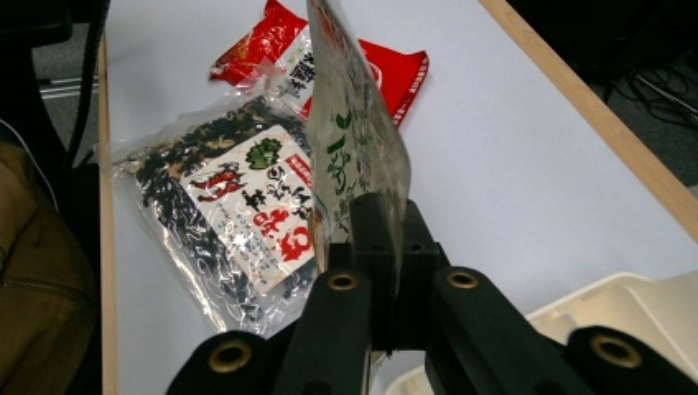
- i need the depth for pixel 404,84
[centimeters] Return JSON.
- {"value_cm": 40.4}
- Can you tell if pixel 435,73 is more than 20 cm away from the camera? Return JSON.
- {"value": true}
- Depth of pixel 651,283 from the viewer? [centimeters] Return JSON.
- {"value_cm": 25.6}
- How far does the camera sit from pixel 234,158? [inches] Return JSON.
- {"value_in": 12.0}
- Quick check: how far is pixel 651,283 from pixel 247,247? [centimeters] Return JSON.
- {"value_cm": 29.6}
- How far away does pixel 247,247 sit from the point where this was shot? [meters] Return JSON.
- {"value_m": 0.272}
